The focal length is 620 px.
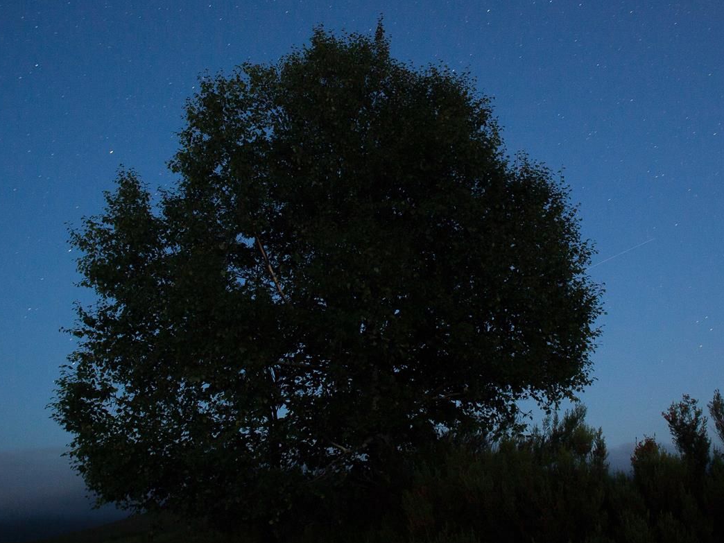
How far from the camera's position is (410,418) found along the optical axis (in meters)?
14.3

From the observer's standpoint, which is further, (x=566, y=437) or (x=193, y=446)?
(x=566, y=437)

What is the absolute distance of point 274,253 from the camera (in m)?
15.8

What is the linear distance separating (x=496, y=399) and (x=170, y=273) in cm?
816

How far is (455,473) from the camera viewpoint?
11.5 meters

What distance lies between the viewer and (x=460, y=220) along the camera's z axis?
47.5ft

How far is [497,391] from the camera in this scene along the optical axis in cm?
1499

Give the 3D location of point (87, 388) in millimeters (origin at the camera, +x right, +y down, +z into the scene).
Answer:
(-5845, 2451, 14341)

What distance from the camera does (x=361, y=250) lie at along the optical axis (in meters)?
12.9

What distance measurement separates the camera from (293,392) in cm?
1399

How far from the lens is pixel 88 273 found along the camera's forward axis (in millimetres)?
15103

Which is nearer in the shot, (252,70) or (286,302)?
(286,302)

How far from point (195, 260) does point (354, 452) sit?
210 inches

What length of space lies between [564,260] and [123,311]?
10.1 m

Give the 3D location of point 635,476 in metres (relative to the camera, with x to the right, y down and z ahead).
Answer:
(4.13, 3.07, 9.35)

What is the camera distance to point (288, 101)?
1551cm

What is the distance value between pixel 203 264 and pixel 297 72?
19.0 feet

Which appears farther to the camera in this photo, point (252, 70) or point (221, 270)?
point (252, 70)

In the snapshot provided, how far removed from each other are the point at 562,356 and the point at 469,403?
257 centimetres

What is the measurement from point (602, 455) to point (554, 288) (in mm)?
3823

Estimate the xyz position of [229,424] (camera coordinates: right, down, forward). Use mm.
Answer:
(-2573, 2949, 12903)
